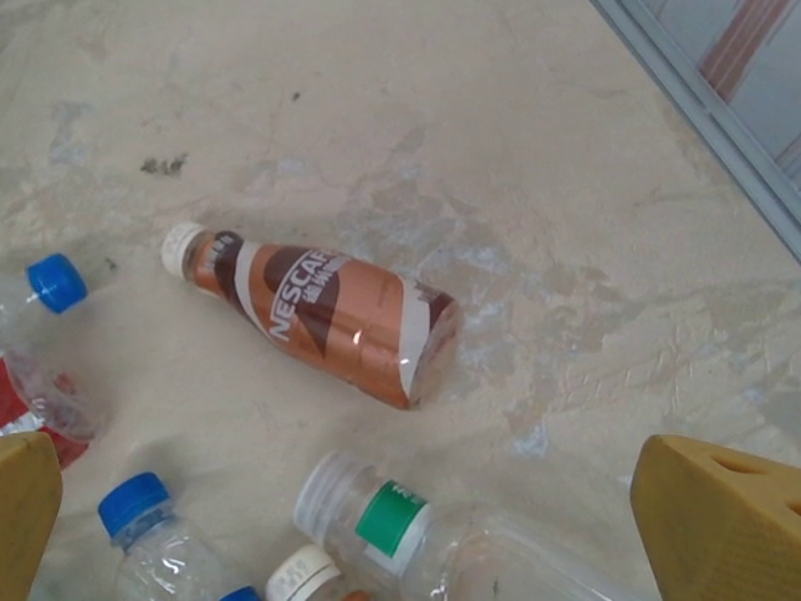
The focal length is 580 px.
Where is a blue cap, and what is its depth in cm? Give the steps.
Position in the image: (55, 279)
Opposite edges: (42, 261), (71, 305)
Span in the image = √((71 − 42)² + (305 − 261)²) = 53 px
True span ≈ 2.8 cm
Depth = focal length × true span / span in the image = 580 × 2.8 / 53 = 30.6 cm
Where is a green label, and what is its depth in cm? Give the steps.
Position in the image: (395, 505)
Opposite edges: (372, 544), (407, 489)
Span in the image = √((407 − 372)² + (544 − 489)²) = 65 px
True span ≈ 2.7 cm
Depth = focal length × true span / span in the image = 580 × 2.7 / 65 = 24.1 cm
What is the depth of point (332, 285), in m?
0.267
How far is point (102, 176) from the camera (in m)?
0.385
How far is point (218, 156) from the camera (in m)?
0.381
